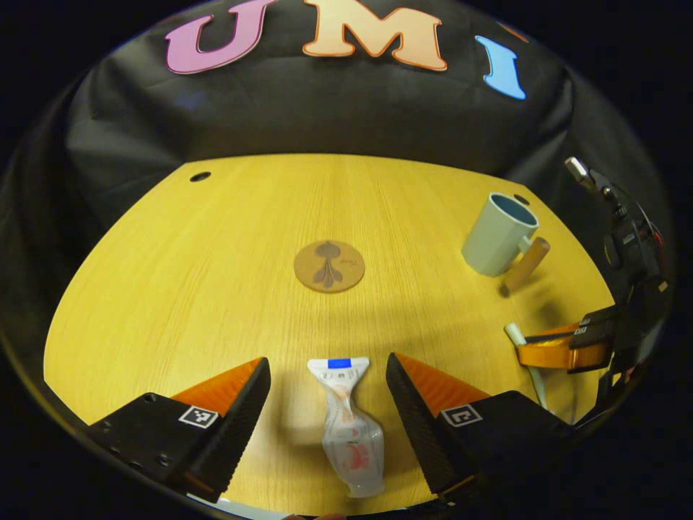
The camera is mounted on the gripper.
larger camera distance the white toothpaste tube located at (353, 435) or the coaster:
The coaster
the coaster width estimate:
82 mm
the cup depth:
194 mm
